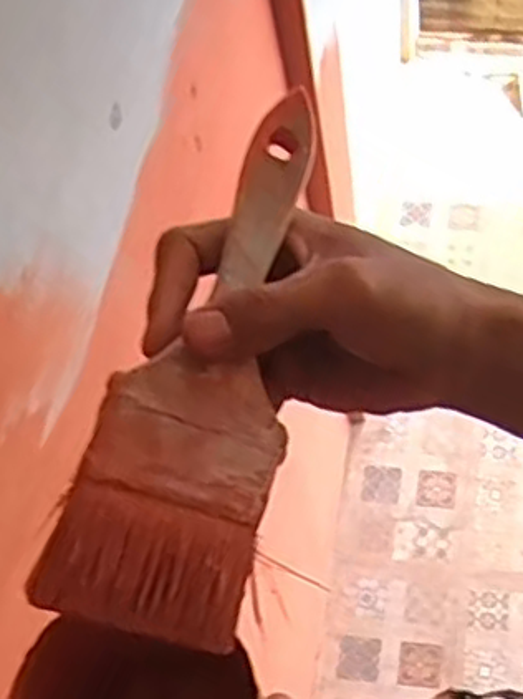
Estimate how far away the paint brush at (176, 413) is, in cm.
32.5
